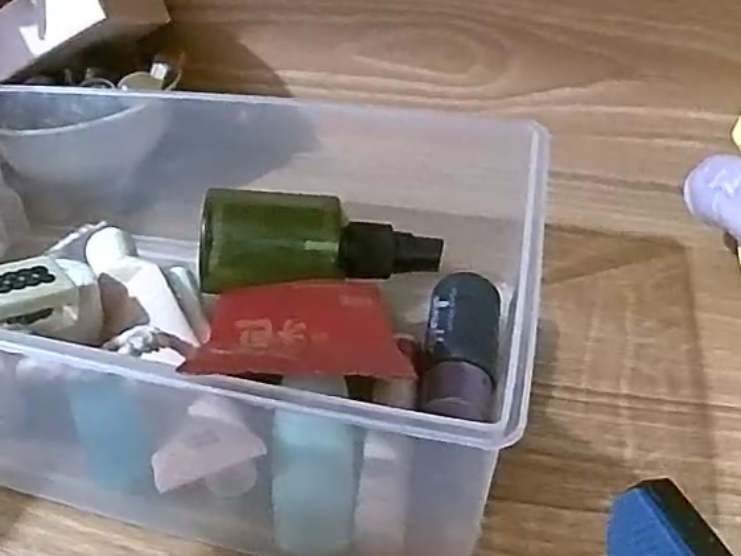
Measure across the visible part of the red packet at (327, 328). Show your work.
Physical size ≈ 5.9 cm
Endpoints: (207, 325), (396, 331)
Size in the image = √((396 - 207)² + (331 - 325)²) = 189 px
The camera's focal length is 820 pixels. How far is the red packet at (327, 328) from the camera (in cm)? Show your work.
Depth = focal length · physical size / size in the image = 820 · 5.9 / 189 = 25.6 cm
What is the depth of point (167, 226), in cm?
36.8
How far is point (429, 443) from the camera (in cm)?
17.5
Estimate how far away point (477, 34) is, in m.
0.379
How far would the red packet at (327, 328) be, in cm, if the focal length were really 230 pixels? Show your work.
Depth = focal length · physical size / size in the image = 230 · 5.9 / 189 = 7.2 cm
